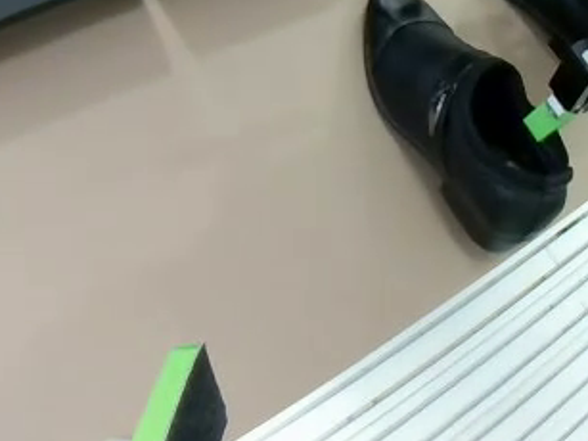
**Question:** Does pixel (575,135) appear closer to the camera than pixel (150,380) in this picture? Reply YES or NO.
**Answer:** NO.

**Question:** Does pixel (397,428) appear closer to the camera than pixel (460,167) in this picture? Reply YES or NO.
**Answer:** NO.

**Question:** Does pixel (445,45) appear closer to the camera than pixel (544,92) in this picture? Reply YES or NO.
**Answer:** YES.

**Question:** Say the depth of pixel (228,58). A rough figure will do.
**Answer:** 58 cm.

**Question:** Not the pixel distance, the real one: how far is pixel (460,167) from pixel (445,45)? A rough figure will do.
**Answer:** 10 cm.

